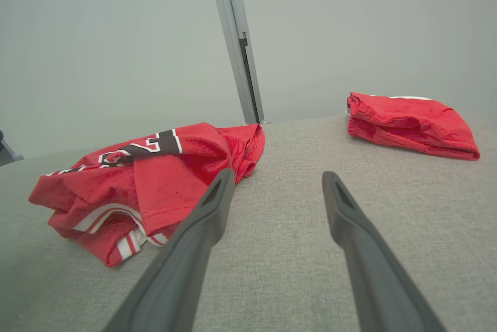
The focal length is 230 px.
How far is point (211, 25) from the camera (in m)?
0.578
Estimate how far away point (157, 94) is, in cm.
68.2
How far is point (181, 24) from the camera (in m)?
0.578
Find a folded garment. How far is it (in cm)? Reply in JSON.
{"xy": [410, 121], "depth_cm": 26.6}
